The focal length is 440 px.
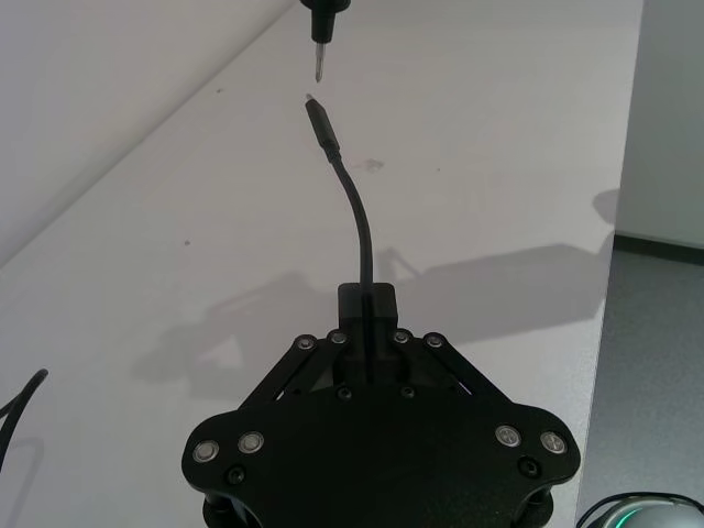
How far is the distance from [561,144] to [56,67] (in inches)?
18.86

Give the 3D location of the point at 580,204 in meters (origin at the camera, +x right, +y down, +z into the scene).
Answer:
(0.175, -0.050, 0.332)

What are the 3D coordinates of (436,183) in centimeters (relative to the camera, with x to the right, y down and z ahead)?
(7.2, -7.4, 37.6)

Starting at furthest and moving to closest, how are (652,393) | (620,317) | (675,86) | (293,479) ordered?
(620,317) → (652,393) → (675,86) → (293,479)

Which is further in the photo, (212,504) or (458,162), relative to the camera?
(458,162)

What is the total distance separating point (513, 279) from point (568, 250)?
0.048 meters

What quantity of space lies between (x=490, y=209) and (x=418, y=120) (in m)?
0.148

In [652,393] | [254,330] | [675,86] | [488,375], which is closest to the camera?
[488,375]

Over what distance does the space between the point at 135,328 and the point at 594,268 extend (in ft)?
1.107

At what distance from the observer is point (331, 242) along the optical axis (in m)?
0.353

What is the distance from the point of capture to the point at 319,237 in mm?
360

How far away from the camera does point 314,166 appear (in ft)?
1.386

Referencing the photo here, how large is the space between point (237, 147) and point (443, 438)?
43.0 cm

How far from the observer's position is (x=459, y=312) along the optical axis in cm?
29.1

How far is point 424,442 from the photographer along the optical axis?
10.0 cm

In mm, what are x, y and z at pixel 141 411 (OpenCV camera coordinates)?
(-140, 95, 286)

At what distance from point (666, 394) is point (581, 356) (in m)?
0.983

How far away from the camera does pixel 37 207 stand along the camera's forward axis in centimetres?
43.6

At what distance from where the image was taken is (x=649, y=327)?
1106mm

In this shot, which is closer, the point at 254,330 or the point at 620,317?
the point at 254,330

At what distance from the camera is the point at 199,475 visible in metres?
0.094

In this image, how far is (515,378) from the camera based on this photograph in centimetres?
25.5

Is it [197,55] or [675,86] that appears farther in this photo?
[675,86]
